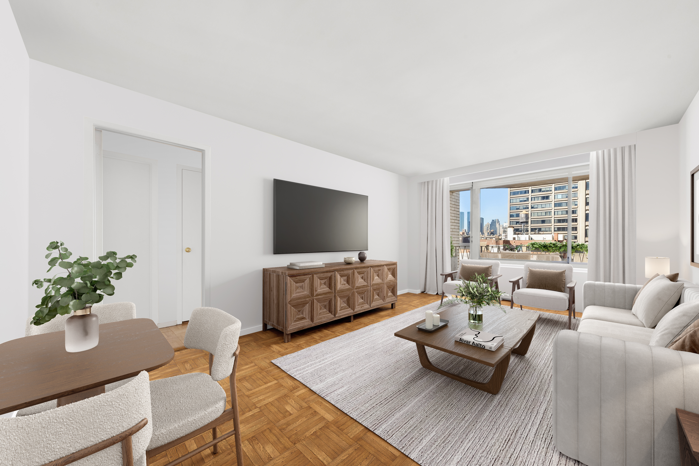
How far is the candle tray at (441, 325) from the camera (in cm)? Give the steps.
Edge pixels: (416, 327), (449, 321)
Actual span ≈ 29.9 cm
Span in pixels = √((449 - 416)² + (327 - 321)²) = 34 px
Focal length ≈ 280 px
Depth = focal length · actual span / span in pixels = 280 · 29.9 / 34 = 246.2 cm
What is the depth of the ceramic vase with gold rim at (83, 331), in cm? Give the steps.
Edge pixels: (87, 305), (87, 350)
Actual span ≈ 18.3 cm
Span in pixels = 350 - 305 = 45 px
Depth = focal length · actual span / span in pixels = 280 · 18.3 / 45 = 113.9 cm
